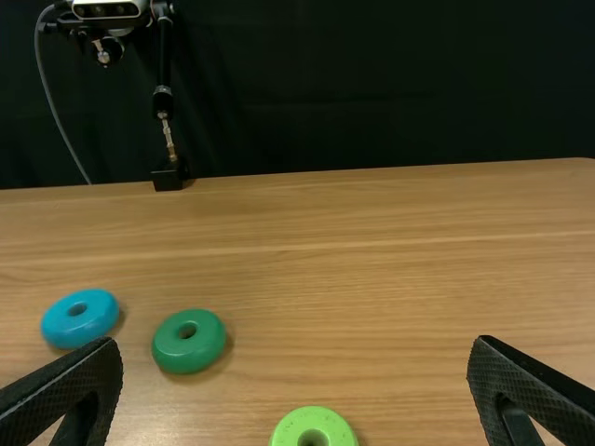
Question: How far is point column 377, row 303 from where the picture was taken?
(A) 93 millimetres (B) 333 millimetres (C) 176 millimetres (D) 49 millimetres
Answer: (B) 333 millimetres

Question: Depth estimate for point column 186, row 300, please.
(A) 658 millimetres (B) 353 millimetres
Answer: (B) 353 millimetres

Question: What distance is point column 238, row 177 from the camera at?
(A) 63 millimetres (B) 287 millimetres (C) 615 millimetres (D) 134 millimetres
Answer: (C) 615 millimetres

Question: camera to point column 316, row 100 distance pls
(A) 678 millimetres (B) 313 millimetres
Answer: (A) 678 millimetres

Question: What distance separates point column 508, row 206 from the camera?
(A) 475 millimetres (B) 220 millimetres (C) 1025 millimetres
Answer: (A) 475 millimetres

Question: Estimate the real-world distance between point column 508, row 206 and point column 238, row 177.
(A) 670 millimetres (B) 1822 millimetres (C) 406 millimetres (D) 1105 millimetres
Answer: (C) 406 millimetres

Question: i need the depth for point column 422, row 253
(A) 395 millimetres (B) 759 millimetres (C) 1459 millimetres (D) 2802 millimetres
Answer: (A) 395 millimetres

